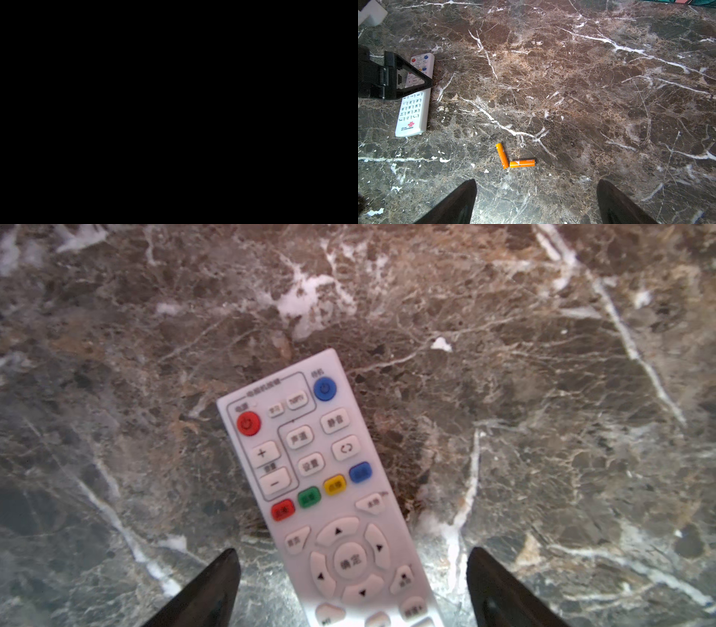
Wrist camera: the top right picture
The distance separating the remote control at pixel (413, 112) from the fingertips is 28.8cm.
